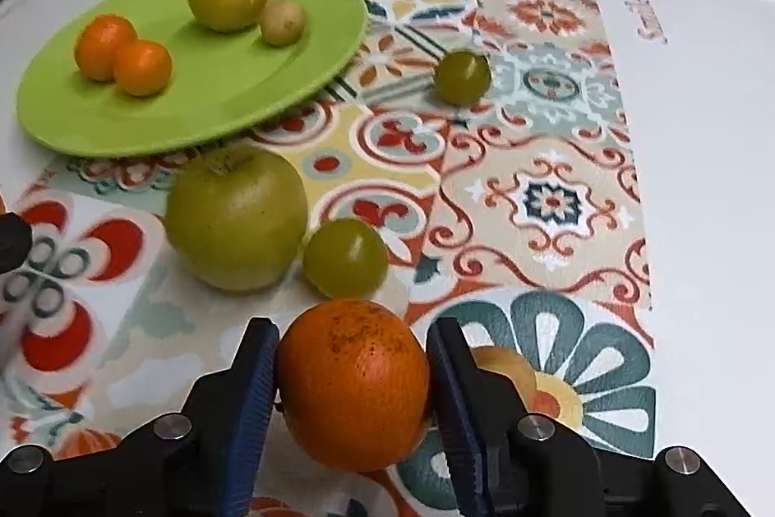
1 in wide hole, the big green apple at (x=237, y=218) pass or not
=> No
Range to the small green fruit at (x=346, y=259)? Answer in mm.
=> Looks like 162 mm.
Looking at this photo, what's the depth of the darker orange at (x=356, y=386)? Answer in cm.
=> Maybe 9.7 cm.
